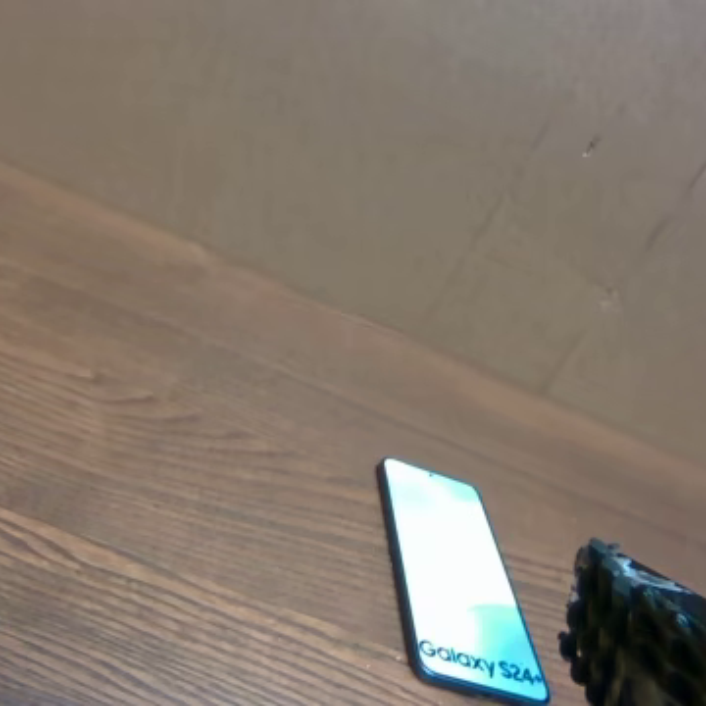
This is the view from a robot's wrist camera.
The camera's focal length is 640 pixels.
To center the gripper on the phone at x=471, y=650, go left or right?
The phone lies to the gripper's right.
3 inches forward along the gripper axis — would that still leave it short of the phone?
yes
Up or down in my own frame, to aim at the phone?
In the gripper's camera frame, the direction toward the phone is down.
